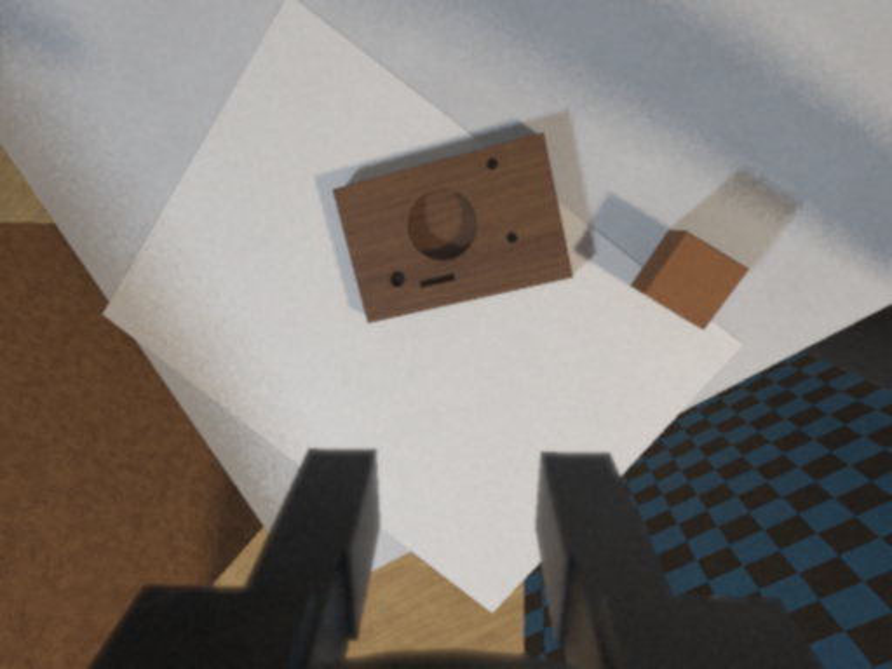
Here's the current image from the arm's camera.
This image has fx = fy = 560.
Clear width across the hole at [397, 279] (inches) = 0.4 inches
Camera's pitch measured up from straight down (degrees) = 13 degrees
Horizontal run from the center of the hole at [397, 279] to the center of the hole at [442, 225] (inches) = 1.8 inches
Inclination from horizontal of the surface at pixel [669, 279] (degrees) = 0 degrees
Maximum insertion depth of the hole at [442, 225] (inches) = 0.4 inches
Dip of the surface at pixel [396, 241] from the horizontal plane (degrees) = 0 degrees
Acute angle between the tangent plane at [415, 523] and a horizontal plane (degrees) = 0 degrees
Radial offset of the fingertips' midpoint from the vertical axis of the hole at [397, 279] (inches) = 2.8 inches
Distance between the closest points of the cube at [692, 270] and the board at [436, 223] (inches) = 1.5 inches
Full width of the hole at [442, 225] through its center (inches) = 1.8 inches
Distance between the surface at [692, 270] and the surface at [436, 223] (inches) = 6.2 inches
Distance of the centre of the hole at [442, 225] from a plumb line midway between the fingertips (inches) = 2.7 inches
